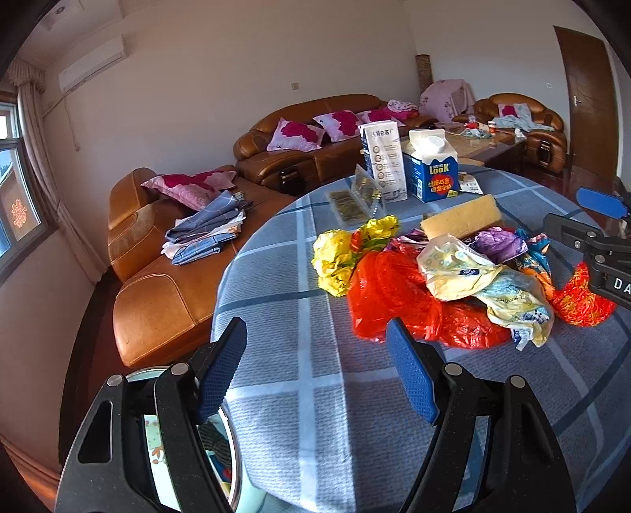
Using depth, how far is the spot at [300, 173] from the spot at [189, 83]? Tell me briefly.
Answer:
Best guess: 1.63 metres.
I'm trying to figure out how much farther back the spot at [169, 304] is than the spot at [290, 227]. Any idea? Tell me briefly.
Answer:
0.36 metres.
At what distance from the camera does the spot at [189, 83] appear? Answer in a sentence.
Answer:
I'd say 1.75 metres.
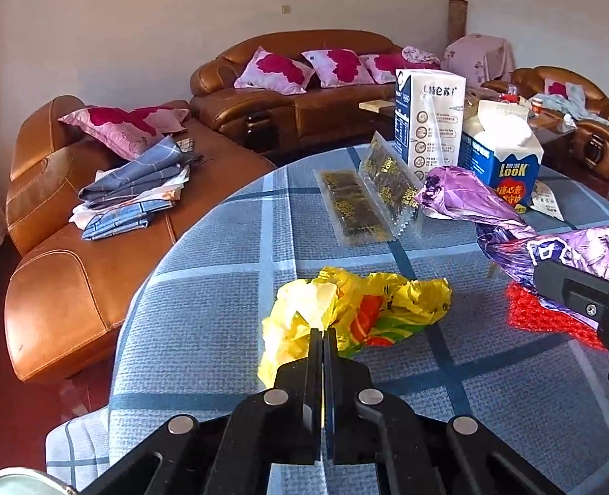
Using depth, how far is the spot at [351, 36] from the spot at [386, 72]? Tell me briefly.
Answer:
Best guess: 0.56 metres.
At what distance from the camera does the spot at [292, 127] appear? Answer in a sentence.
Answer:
I'd say 1.73 metres.
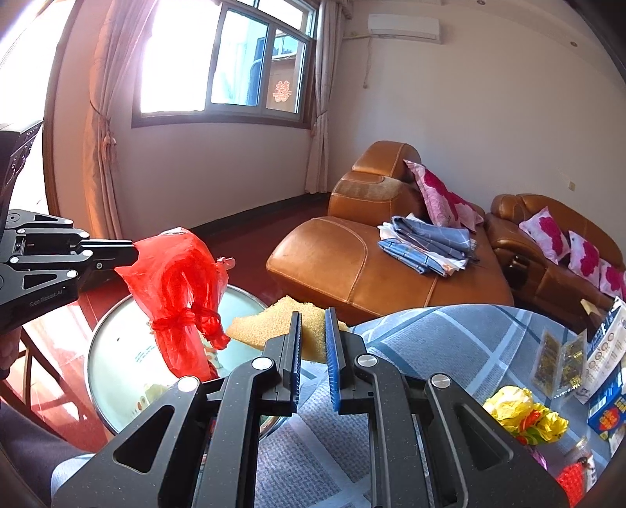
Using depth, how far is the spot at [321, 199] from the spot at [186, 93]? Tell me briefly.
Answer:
Best guess: 1.92 metres.
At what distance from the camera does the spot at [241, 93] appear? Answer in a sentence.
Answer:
I'd say 1.57 metres.
